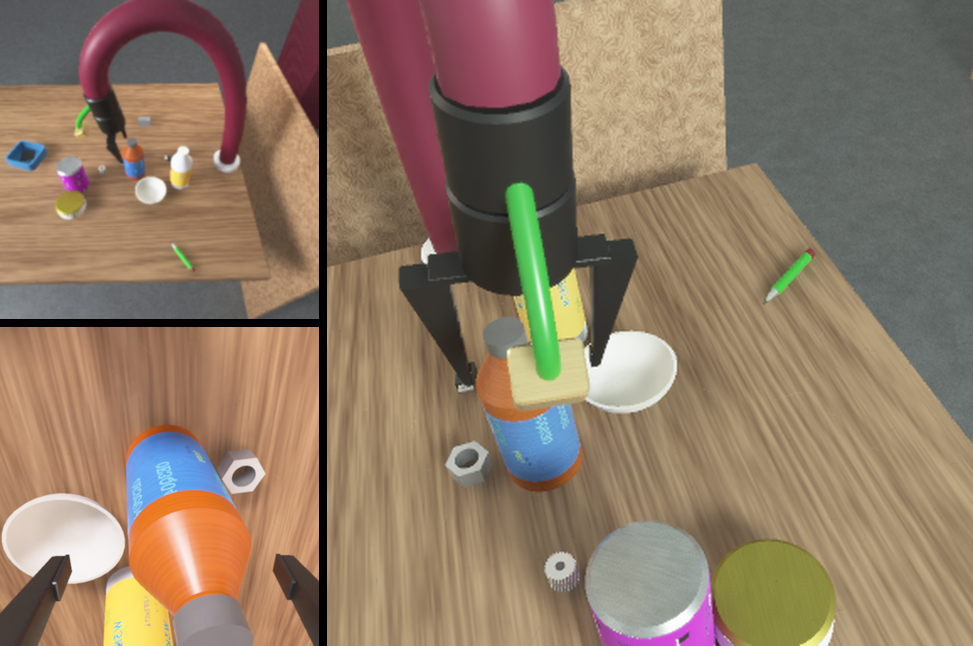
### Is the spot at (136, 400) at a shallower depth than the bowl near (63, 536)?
yes

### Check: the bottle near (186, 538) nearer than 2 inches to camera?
no

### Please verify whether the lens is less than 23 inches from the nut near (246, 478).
yes

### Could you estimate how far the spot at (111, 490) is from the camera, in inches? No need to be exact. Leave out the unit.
10

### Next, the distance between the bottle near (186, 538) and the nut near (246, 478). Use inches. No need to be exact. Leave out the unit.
6

